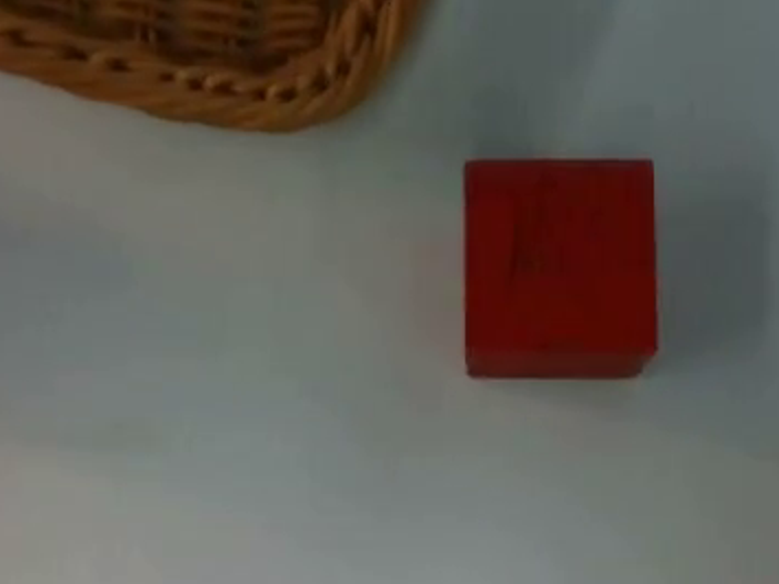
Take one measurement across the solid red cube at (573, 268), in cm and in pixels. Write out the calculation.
True span: about 4.7 cm
Opposite edges: (466, 268), (655, 268)
Span in pixels = 655 - 466 = 189 px
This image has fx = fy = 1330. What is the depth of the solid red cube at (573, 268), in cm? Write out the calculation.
Distance from the camera = focal length * true span / span in pixels = 1330 * 4.7 / 189 = 33.1 cm
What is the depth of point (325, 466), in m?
0.377
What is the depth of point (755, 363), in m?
0.379
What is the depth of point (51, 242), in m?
0.388
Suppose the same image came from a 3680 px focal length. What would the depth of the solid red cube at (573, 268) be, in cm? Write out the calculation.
Distance from the camera = focal length * true span / span in pixels = 3680 * 4.7 / 189 = 91.5 cm
